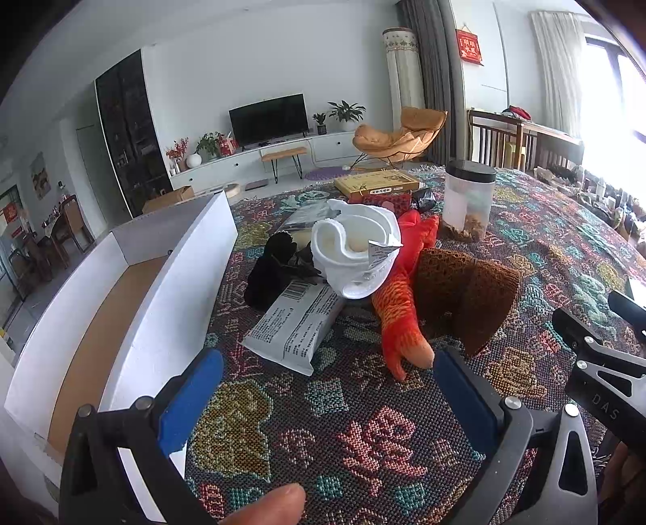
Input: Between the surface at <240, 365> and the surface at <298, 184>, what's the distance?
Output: approx 232.9 centimeters
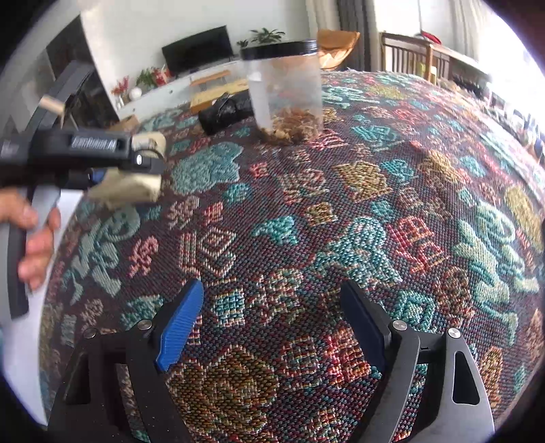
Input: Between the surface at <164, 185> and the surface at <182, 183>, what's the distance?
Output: approx 2.8 centimeters
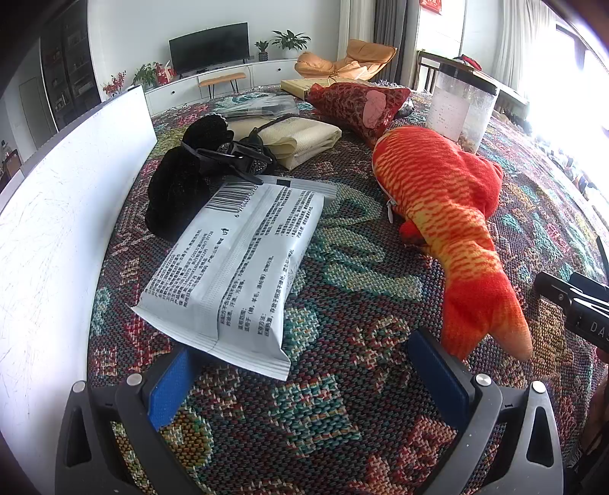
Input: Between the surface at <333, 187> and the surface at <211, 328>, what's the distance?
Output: approx 11.1 centimeters
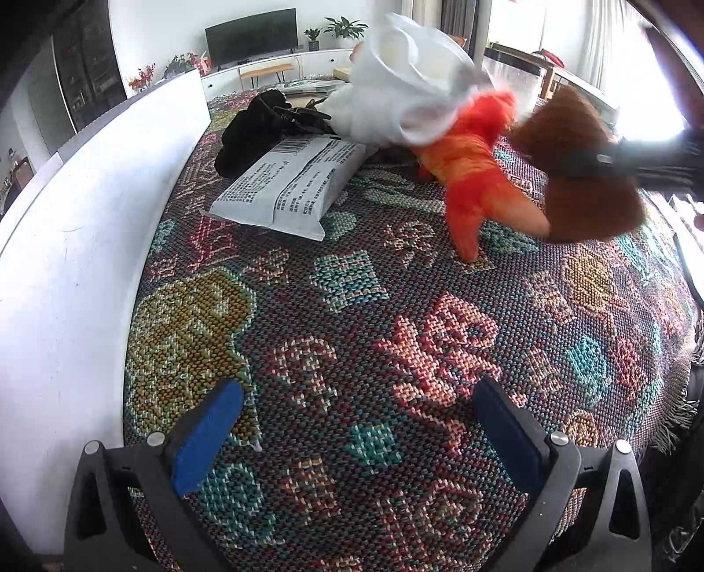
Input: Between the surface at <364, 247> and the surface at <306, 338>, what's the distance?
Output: approx 6.2 centimeters
